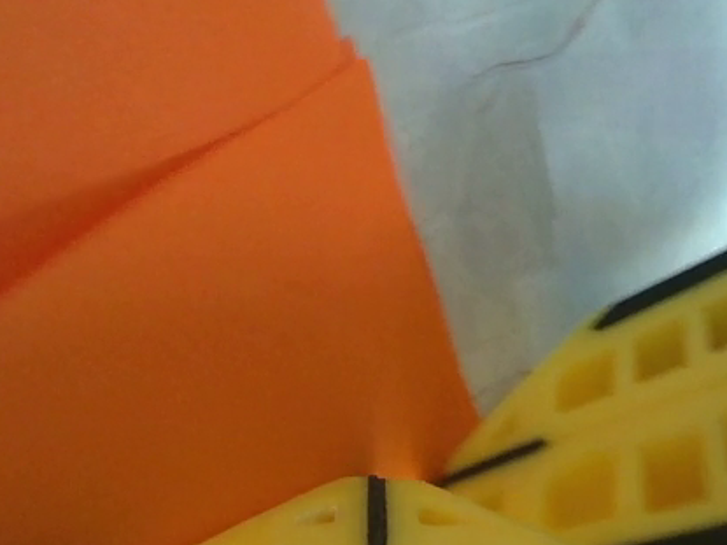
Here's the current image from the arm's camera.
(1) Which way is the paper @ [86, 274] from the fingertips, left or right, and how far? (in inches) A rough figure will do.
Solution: left: 1
